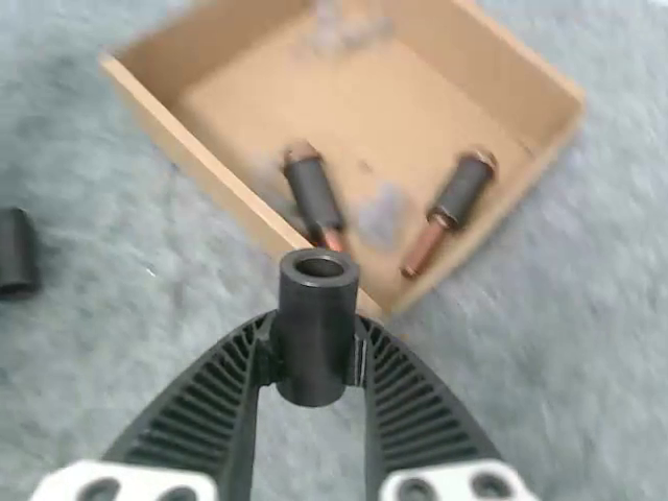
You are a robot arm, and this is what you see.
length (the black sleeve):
4.0cm
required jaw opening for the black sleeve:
2.0cm
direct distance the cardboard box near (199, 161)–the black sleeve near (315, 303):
10.9cm
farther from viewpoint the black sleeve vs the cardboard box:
The cardboard box
